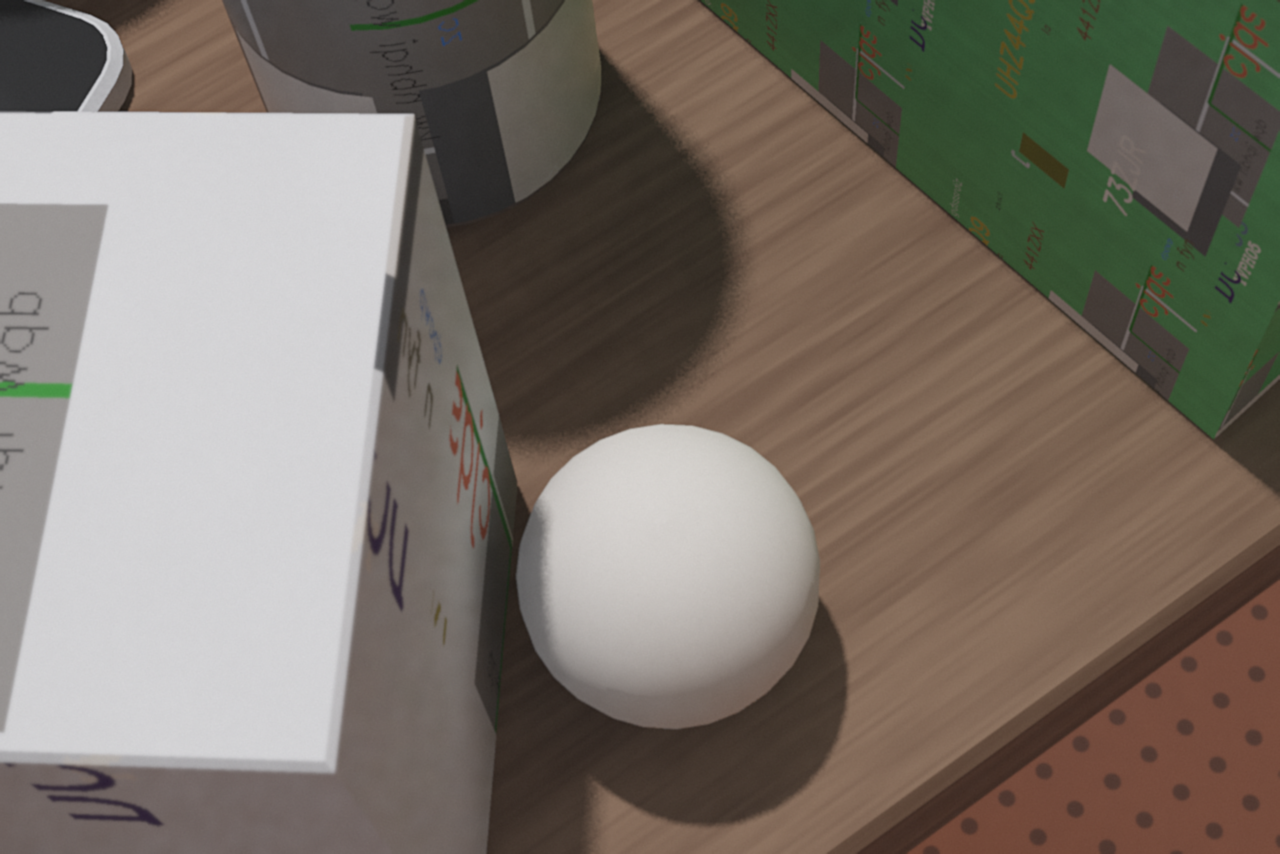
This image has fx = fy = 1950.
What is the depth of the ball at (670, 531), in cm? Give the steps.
Real size ≈ 3.9 cm
Edge pixels: (658, 727), (677, 425)
Size in pixels = sqrt((677 - 658)^2 + (727 - 425)^2) = 303 px
Distance from the camera = focal length * real size / size in pixels = 1950 * 3.9 / 303 = 25.1 cm
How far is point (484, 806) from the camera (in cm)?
25.9
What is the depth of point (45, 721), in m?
0.174
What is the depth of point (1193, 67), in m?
0.228
